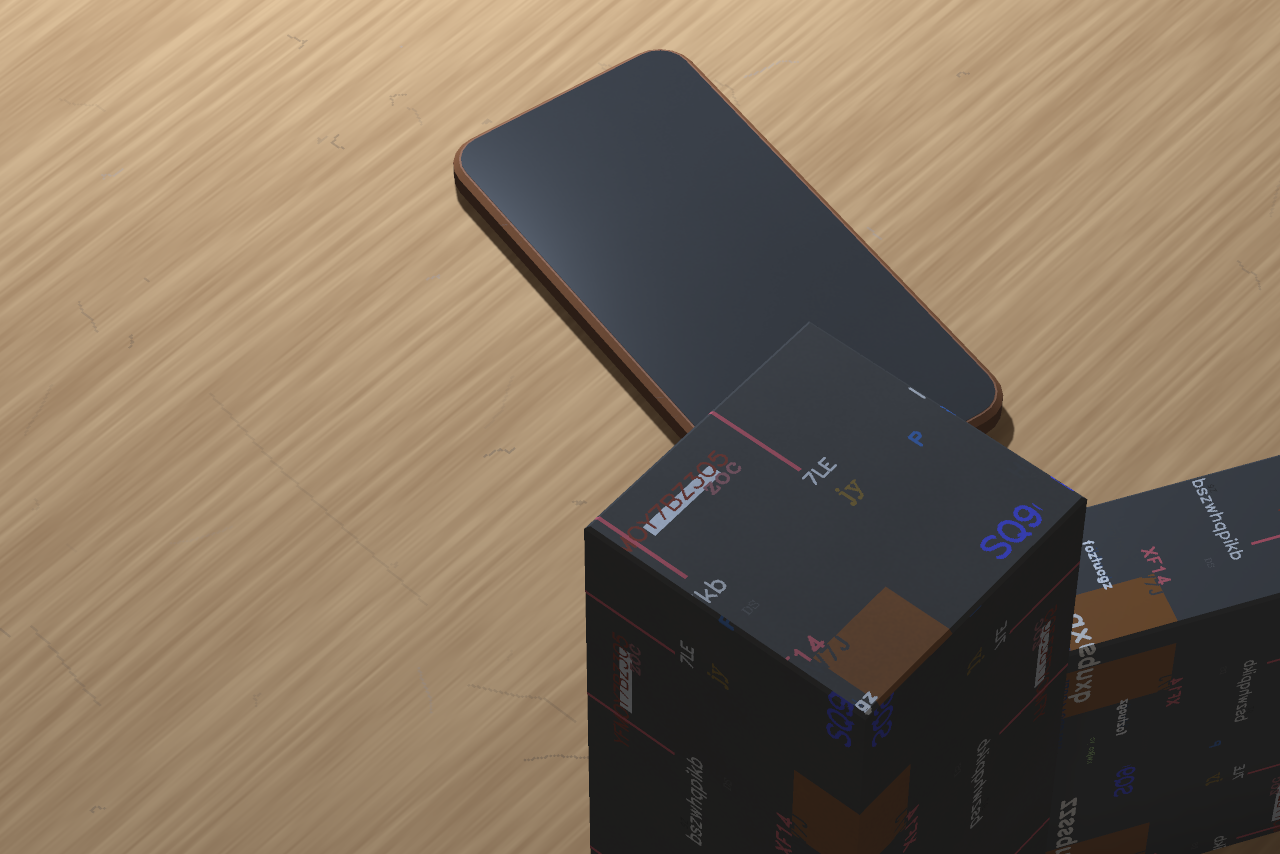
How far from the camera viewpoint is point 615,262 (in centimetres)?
116.2

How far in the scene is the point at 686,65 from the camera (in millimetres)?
1204

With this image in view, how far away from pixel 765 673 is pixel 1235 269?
1.145ft

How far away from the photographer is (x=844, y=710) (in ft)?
2.775

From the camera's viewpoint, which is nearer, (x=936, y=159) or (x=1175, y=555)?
(x=1175, y=555)

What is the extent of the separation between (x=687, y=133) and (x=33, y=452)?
18.8cm

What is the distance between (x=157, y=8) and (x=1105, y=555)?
35.5 cm

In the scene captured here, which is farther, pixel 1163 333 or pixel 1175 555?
pixel 1163 333

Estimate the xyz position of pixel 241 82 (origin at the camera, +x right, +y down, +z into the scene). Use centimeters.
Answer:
(-10.4, -9.0, 121.2)

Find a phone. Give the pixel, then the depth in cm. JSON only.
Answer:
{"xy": [697, 243], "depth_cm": 116.6}

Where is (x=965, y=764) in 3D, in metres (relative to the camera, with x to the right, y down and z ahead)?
(0.063, 0.065, 0.899)

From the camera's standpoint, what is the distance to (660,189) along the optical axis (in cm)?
117.7

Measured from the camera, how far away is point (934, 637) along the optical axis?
85.3 centimetres

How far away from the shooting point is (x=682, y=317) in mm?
1151

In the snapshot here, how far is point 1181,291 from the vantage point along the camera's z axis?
116.7cm

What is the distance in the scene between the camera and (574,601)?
1.106 metres

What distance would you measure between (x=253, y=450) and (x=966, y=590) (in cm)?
31.7
